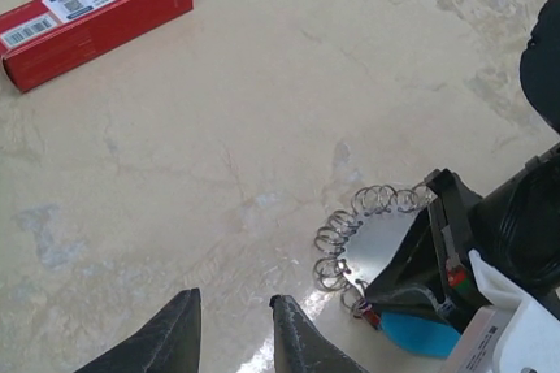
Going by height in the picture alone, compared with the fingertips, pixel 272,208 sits higher.
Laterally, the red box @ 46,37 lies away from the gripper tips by 17 centimetres to the left.
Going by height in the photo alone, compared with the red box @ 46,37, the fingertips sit lower.
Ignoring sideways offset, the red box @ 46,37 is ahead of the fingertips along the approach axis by 30 centimetres.
